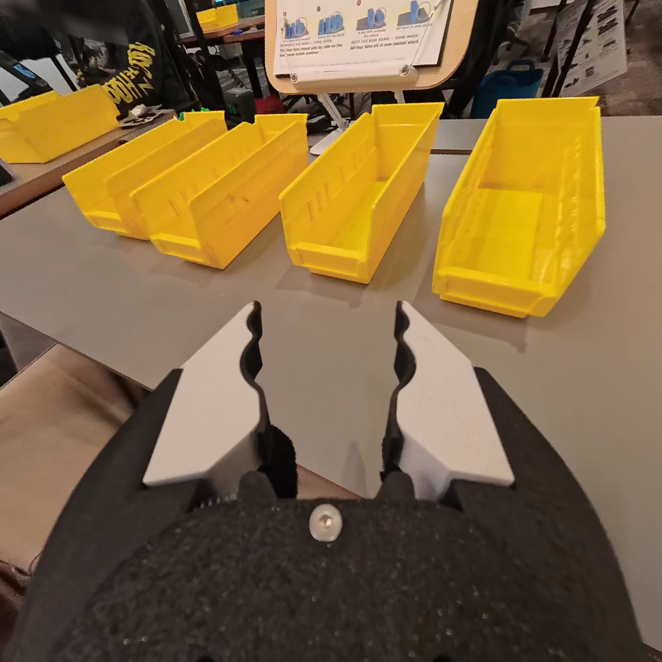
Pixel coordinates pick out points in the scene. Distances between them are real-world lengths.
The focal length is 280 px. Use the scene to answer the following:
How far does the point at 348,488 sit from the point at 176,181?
1.424ft

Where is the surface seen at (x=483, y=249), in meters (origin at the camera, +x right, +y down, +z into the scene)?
(0.186, -0.100, 0.340)

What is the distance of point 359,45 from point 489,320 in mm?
475

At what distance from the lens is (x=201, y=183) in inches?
16.44

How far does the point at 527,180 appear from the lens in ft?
1.303

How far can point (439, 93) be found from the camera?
1.767 m

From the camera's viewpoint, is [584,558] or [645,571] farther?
[645,571]

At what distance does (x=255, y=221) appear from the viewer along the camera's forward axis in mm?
419

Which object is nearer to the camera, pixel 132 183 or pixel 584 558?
pixel 584 558

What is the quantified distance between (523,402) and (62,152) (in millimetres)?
1176

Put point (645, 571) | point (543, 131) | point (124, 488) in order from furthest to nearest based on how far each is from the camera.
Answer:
point (543, 131)
point (645, 571)
point (124, 488)

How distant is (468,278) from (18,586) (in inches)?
17.91

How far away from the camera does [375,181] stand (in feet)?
1.579

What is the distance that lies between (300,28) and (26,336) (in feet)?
2.830

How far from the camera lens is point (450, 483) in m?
0.061

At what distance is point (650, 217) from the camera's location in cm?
33.5

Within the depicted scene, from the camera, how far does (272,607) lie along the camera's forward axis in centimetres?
4.0

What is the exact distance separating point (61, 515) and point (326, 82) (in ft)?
1.994

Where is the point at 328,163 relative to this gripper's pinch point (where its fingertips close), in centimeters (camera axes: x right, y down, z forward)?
(-0.2, -19.4, 19.4)

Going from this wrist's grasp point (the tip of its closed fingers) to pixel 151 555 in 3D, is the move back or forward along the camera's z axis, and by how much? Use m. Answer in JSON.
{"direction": "back", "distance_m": 0.107}

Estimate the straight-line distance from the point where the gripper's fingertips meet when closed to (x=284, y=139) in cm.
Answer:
38.7

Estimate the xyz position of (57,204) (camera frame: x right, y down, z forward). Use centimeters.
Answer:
(-61.9, -28.6, 62.8)

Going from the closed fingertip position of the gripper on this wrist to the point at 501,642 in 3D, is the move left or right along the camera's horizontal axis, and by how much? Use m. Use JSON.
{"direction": "right", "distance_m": 0.024}

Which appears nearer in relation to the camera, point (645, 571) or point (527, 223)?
point (645, 571)

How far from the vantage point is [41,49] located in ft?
3.207

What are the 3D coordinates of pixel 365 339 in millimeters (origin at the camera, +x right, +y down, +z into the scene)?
(36, 9, 286)

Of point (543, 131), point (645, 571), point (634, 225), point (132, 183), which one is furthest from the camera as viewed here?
point (132, 183)
